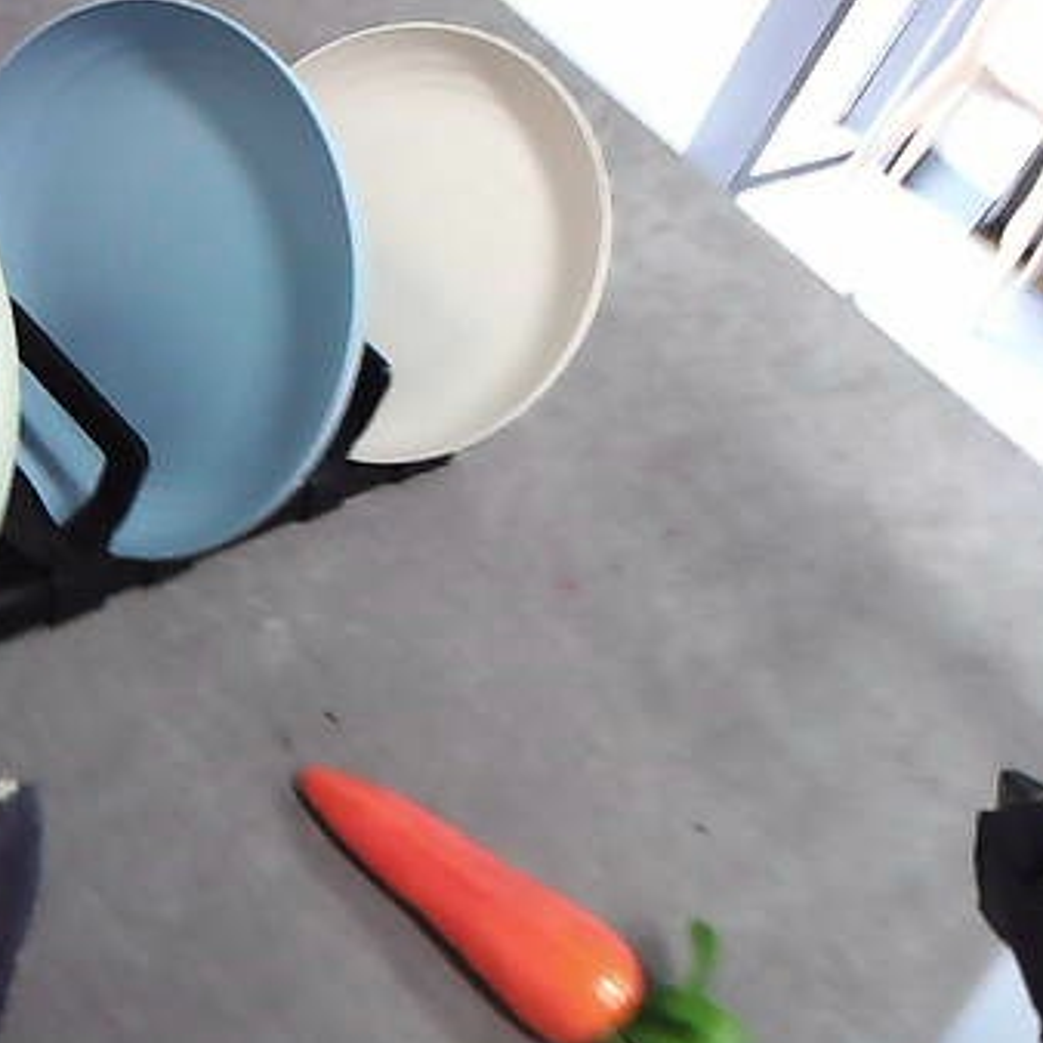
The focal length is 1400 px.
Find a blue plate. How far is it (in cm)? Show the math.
Location: (155, 171)
Endpoints: (88, 8), (283, 501)
Size in the image = sqrt((283 - 88)**2 + (501 - 8)**2) = 530 px
True size ~ 20.3 cm
Distance from the camera = focal length * true size / size in the image = 1400 * 20.3 / 530 = 53.6 cm
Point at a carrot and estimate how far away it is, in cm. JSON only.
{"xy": [544, 955], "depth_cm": 48.2}
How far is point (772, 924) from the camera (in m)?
0.59
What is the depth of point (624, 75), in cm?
162.7
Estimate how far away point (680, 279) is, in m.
0.96
